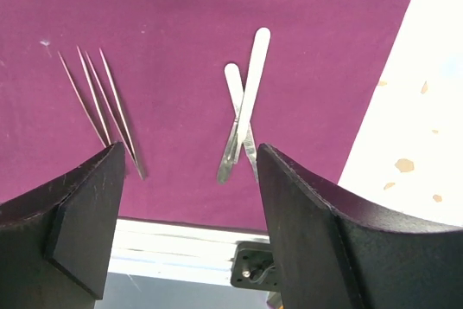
Input: what's the forward distance to the thin pointed silver instrument located at (89, 80) from the fingertips along the gripper's axis
Report lengths in inches. Format: JSON
Output: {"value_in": 4.7}
Input: Should the TCP slide left or right to align with the thin pointed silver instrument located at (89, 80)? Format: JSON
Output: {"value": "left"}
